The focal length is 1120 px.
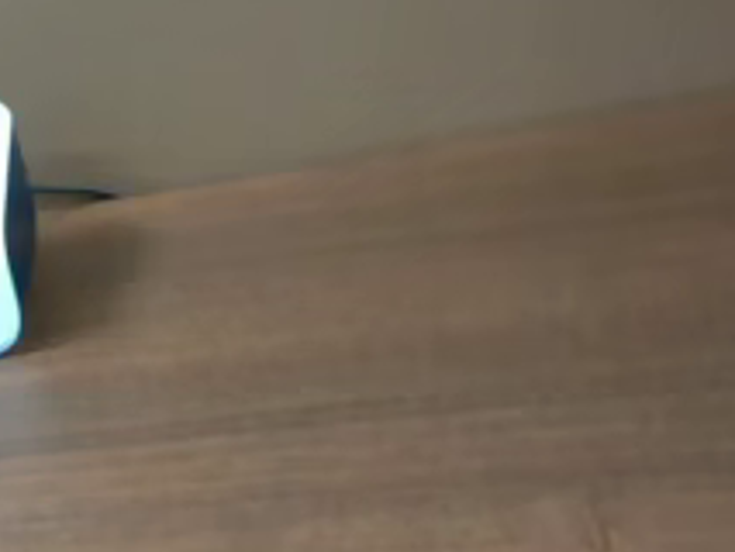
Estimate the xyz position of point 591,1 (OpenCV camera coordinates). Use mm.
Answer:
(106, -137, 599)

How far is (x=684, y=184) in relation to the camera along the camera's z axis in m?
0.548

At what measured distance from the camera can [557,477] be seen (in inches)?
15.21

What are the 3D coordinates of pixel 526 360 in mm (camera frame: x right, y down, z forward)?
(55, 31, 446)

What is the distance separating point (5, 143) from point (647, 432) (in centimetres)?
30.5

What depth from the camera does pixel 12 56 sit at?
1.900 ft

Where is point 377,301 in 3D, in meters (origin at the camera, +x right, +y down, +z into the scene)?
(0.002, 0.011, 0.493)

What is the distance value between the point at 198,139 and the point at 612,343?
0.863ft

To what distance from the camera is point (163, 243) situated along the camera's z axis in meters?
0.571

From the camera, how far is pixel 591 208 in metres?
0.541

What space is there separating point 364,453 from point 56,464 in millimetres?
117

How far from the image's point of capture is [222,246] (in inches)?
21.94

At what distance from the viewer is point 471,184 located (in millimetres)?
579

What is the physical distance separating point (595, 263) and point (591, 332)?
1.99 inches

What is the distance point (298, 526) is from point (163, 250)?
8.78 inches

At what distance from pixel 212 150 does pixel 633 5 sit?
223mm

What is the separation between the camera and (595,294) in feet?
1.569

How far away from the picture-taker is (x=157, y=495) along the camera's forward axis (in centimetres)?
39.8
